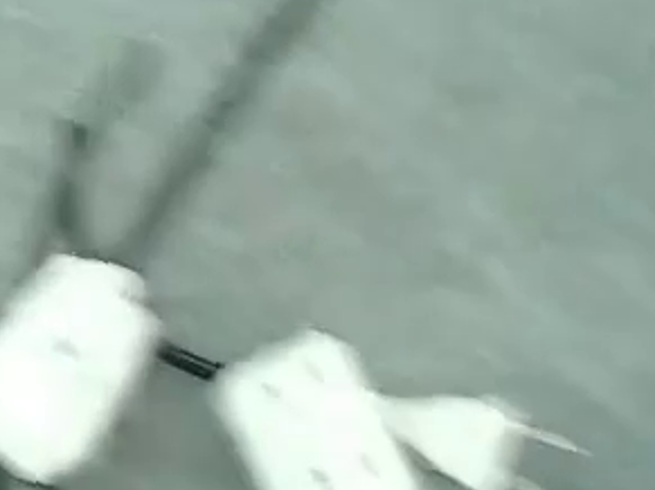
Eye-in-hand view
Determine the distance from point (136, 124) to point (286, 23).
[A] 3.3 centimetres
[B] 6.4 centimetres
B
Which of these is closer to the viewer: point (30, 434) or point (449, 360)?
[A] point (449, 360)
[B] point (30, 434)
B
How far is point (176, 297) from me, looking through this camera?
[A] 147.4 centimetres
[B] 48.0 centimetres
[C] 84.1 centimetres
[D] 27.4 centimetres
D
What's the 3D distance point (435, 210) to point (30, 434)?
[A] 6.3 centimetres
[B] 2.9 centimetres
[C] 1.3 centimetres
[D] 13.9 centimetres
D
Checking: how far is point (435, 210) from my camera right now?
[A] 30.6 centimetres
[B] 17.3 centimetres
A
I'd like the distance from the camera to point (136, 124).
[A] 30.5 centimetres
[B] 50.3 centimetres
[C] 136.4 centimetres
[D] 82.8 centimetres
A
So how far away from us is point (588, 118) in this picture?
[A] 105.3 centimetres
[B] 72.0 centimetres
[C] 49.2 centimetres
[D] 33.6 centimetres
D
